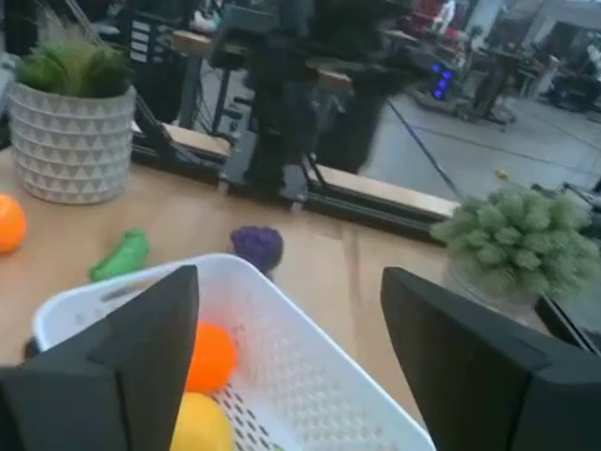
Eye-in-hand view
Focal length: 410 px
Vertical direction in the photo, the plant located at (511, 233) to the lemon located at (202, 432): down.
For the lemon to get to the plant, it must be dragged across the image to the right.
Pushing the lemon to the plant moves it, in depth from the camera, farther
